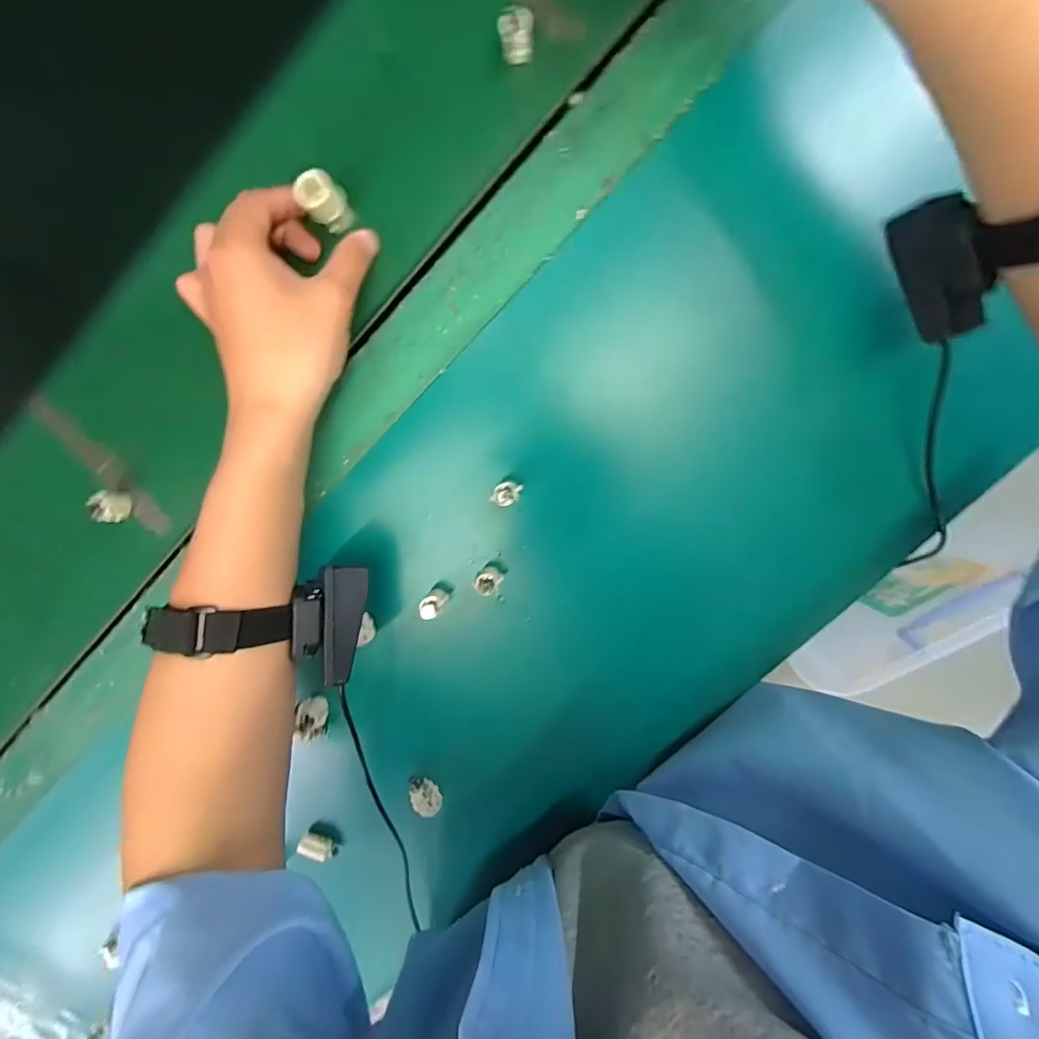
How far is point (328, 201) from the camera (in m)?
0.29
